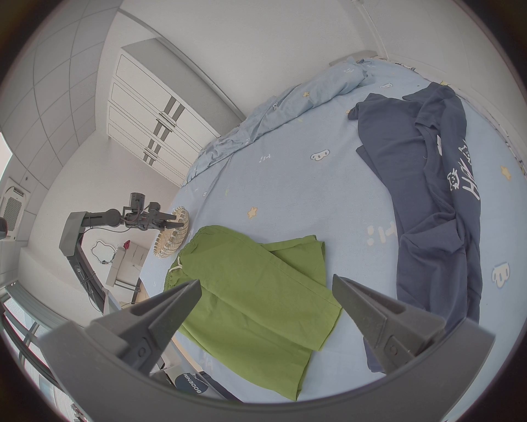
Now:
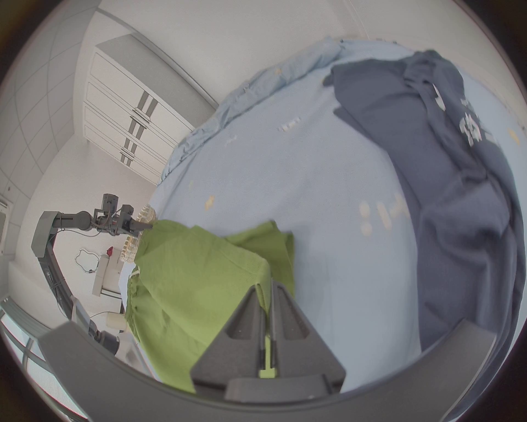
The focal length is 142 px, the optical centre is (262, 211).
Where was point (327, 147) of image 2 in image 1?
[349, 182]
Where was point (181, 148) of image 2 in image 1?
[209, 154]
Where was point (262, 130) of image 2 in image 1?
[295, 155]
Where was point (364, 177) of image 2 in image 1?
[373, 209]
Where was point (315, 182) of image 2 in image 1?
[340, 209]
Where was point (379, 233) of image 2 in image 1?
[378, 246]
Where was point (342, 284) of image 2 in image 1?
[354, 274]
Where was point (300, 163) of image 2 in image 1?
[329, 192]
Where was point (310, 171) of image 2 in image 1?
[337, 200]
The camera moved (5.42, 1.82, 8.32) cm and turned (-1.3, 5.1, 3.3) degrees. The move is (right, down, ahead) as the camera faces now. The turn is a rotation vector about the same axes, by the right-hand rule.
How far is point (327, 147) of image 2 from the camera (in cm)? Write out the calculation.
In image 1: (349, 182)
Lens distortion: too large to triangulate
Depth ~ 18.0 cm
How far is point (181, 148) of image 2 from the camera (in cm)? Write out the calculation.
In image 1: (209, 154)
Lens distortion: too large to triangulate
Depth ~ 83.6 cm
